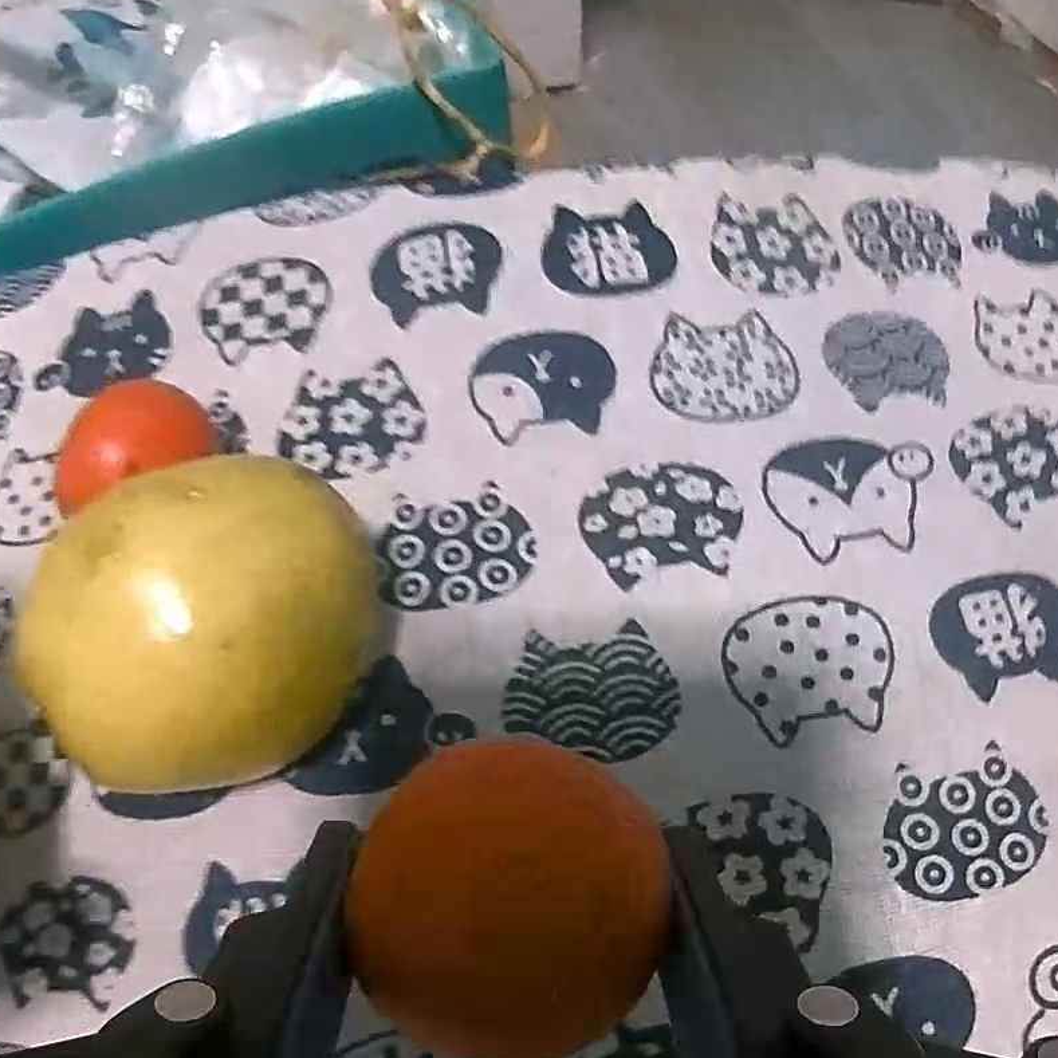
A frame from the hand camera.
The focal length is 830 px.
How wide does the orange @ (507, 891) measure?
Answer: 3.9 centimeters
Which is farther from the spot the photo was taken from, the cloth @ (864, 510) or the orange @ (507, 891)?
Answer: The cloth
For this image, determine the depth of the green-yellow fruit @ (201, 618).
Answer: 14.1 centimeters
